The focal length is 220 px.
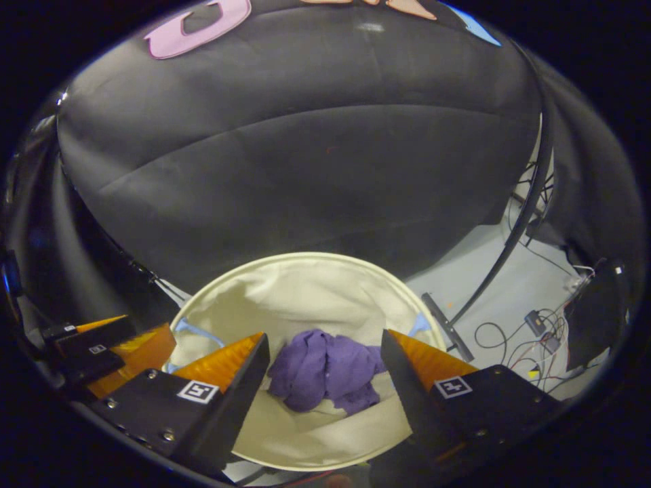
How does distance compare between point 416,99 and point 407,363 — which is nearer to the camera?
point 407,363

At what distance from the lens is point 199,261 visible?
59.3 cm

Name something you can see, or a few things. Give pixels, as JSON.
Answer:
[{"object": "hamper", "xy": [293, 259]}]

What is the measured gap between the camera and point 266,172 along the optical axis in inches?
16.82

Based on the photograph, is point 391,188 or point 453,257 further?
point 453,257

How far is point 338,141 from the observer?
1.295 ft

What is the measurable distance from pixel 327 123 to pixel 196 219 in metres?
0.404

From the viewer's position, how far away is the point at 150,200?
40.4 cm

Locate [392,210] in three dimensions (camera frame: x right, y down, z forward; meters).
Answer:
(0.179, -0.102, 0.552)

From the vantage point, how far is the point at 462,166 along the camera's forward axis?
1.489ft

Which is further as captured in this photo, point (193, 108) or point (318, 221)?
point (318, 221)

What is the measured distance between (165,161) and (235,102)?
0.213m

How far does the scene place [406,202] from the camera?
53.7cm

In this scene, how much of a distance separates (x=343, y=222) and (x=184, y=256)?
0.490m

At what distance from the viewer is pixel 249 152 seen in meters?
0.388

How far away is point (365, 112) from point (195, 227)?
50.7 cm

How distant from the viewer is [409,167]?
0.454 meters

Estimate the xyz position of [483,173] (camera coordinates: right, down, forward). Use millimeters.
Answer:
(457, -233, 475)
